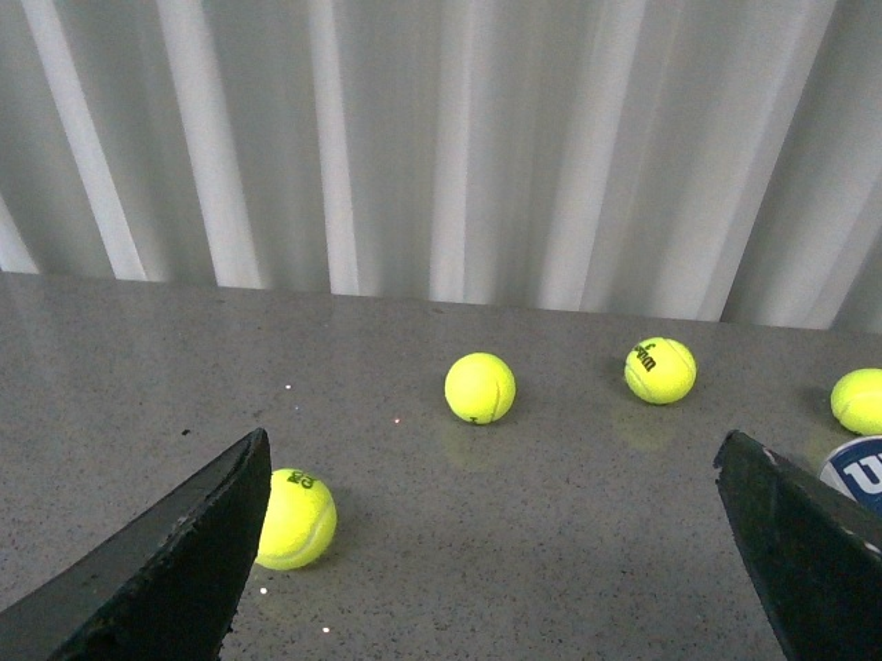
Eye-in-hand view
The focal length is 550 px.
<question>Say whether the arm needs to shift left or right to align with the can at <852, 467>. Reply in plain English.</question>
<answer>Relative to the end effector, the can at <852, 467> falls on the right.</answer>
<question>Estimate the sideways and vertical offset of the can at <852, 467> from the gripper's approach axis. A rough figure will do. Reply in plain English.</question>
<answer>The in-plane displacement from the gripper axis to the can at <852, 467> amounts to 27 centimetres right and 19 centimetres down.</answer>
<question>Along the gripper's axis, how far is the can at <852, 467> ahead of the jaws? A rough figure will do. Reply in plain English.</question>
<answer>Measured along the approach axis, the fingertips are short of the can at <852, 467> by 20 centimetres.</answer>
